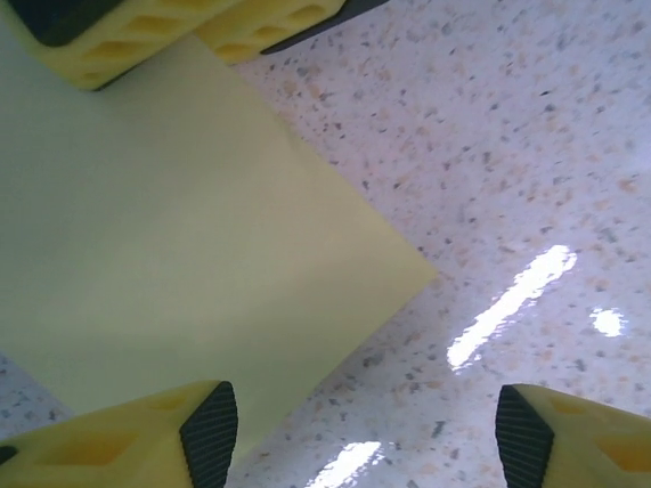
To point right at the paper at pixel column 190, row 230, the image-frame shift for the gripper is up.
To center on the paper at pixel column 190, row 230, the arm must translate left.
The z-distance from the camera to the paper at pixel column 190, row 230 is 12.4 centimetres.
